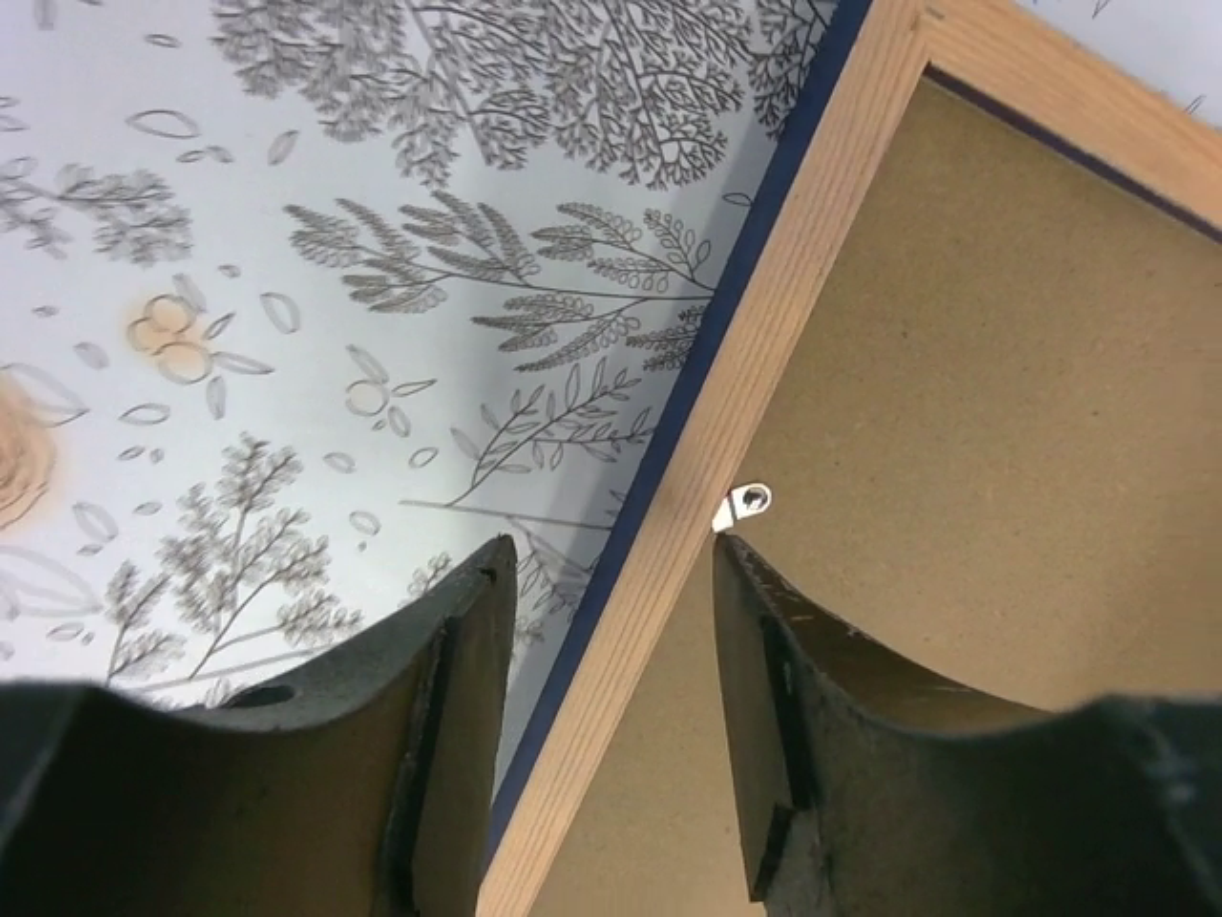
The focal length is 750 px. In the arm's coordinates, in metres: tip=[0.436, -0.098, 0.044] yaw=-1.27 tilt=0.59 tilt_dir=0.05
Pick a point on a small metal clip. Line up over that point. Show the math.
Small metal clip: at (745, 501)
Where the gripper would land: (592, 506)
Gap right in the image ≈ 0.036 m
Gap up in the image ≈ 0.001 m
Image right, in the arm's axes = (cos(yaw), sin(yaw)) = (cos(-1.27), sin(-1.27)) = (0.296, -0.955)
Image up, in the arm's axes = (-sin(yaw), cos(yaw)) = (0.955, 0.296)
Move = gap right × image right + gap up × image up = 0.036 × (0.296, -0.955) + 0.001 × (0.955, 0.296) = (0.012, -0.034) m
Target = tip + move = (0.436, -0.098) + (0.012, -0.034) = (0.448, -0.132) m
Length of the move = √(0.012² + (-0.034)²) = 0.036 m
Already lined up (within 0.02 m)? 0.036 ≥ 0.02, so no
